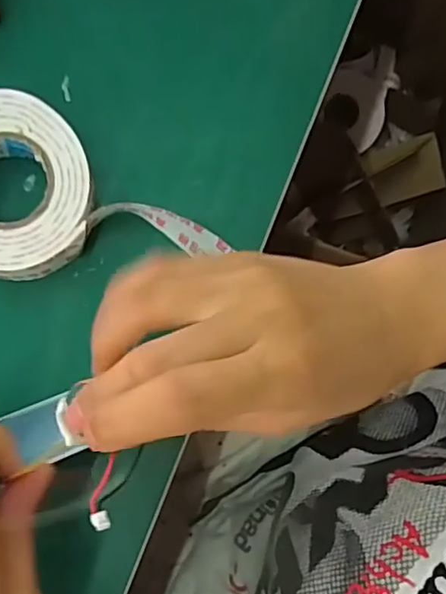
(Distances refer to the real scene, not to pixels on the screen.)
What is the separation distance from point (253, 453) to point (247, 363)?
0.284 meters

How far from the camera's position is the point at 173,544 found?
45.2 centimetres

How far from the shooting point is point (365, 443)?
33.8cm

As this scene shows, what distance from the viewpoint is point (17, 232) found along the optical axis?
27.4cm

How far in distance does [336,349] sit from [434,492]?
0.085 meters

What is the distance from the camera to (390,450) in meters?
0.324

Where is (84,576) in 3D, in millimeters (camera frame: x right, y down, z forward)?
(-66, 133, 267)

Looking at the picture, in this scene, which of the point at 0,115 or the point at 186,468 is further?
the point at 186,468

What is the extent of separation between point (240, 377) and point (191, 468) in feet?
0.996

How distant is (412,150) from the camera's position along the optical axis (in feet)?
2.513

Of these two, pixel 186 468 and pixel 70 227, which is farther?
pixel 186 468

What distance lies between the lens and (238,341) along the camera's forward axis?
0.585 feet

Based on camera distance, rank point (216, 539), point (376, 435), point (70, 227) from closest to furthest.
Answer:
point (70, 227), point (376, 435), point (216, 539)

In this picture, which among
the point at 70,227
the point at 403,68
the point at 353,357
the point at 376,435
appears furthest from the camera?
the point at 403,68

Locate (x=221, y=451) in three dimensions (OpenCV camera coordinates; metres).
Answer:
(-0.001, 0.121, 0.455)

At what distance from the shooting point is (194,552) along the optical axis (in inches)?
16.86

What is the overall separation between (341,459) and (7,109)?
0.240 meters

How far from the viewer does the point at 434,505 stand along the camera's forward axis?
223mm

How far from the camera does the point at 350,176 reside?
29.01 inches

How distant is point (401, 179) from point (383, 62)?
0.458 ft

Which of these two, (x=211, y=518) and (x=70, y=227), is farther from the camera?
(x=211, y=518)

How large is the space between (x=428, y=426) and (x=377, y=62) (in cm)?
59.5

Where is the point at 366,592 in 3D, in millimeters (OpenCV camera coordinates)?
(55, 113, 217)
